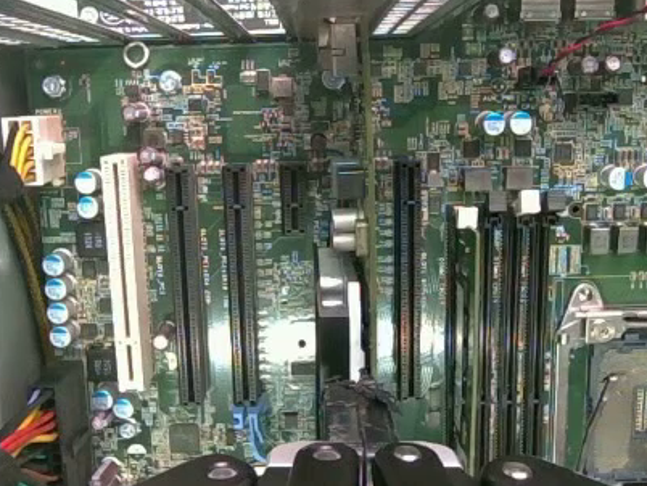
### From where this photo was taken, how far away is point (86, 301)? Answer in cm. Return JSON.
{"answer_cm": 23.8}

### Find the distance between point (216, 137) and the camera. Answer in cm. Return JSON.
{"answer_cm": 22.6}

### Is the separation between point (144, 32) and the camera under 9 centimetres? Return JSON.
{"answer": false}

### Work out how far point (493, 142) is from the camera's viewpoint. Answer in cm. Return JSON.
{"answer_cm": 22.7}

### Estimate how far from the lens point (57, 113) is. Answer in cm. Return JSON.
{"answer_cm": 22.3}

